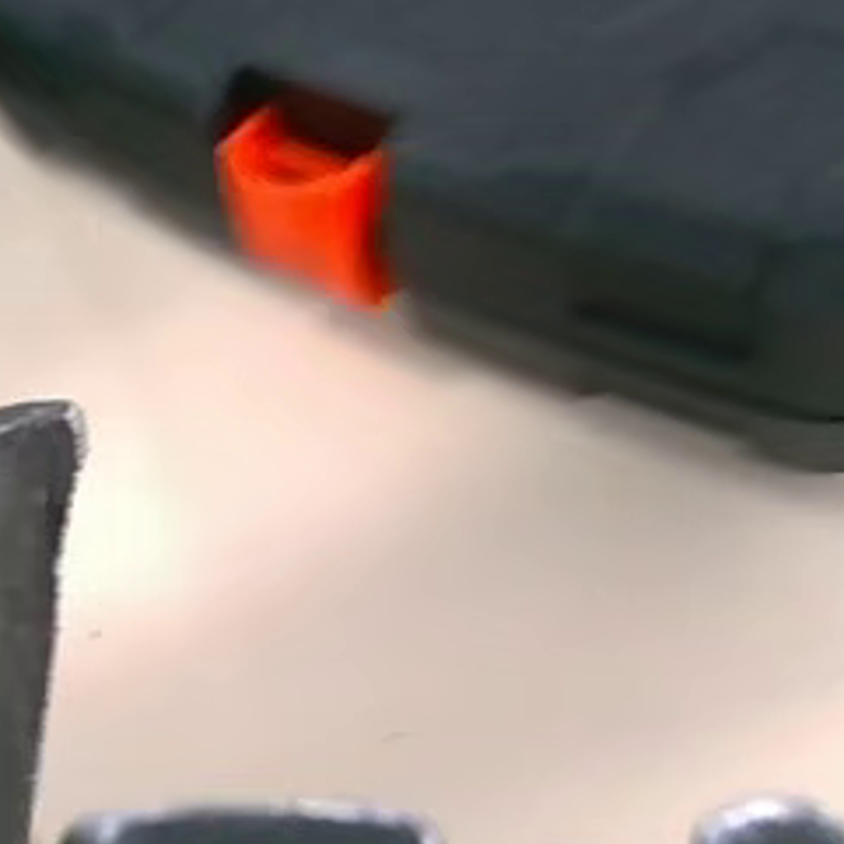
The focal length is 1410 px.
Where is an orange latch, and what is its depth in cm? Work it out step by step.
Location: (302, 197)
Edges: (218, 163), (375, 232)
Size in the image = sqrt((375 - 218)^2 + (232 - 163)^2) = 171 px
Physical size: about 3.2 cm
Depth = focal length * physical size / size in the image = 1410 * 3.2 / 171 = 26.4 cm
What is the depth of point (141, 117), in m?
0.271
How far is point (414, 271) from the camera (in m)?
0.252
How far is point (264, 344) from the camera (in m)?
0.290
